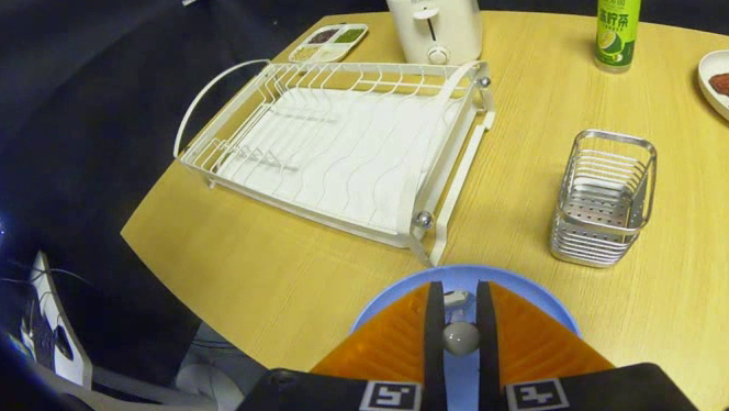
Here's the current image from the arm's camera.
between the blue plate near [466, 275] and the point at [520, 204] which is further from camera Between the point at [520, 204] and the blue plate near [466, 275], the one that lies farther from the camera is the point at [520, 204].
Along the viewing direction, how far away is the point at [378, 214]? The camera is separated from the point at [378, 214] by 38 centimeters.
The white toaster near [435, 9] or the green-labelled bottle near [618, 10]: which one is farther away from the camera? Of the pair the white toaster near [435, 9] and the green-labelled bottle near [618, 10], the one farther out is the white toaster.
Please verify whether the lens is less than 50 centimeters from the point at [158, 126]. No.
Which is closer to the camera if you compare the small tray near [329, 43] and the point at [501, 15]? Of the small tray near [329, 43] and the point at [501, 15], the camera is closer to the point at [501, 15].
